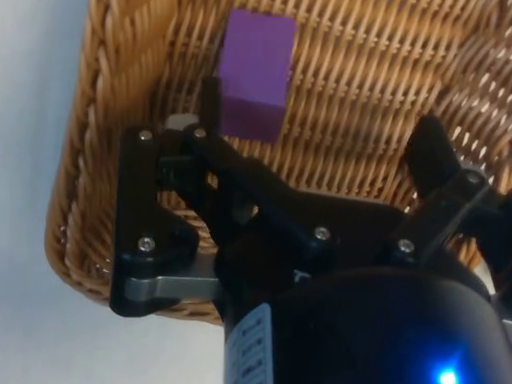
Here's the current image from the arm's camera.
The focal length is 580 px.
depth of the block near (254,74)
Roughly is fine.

245 mm.

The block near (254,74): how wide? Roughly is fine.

31 mm.

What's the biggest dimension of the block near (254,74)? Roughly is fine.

58 mm.

